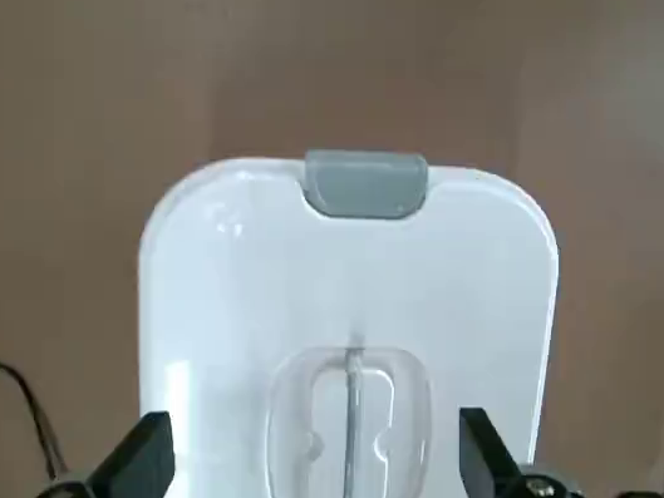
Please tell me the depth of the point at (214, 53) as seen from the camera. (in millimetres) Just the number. 324
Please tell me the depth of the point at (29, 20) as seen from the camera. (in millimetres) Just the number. 314
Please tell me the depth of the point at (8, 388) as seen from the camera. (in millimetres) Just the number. 379
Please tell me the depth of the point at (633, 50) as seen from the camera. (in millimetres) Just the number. 368
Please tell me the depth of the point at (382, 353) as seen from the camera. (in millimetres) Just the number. 274
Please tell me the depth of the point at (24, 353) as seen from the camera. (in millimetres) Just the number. 371
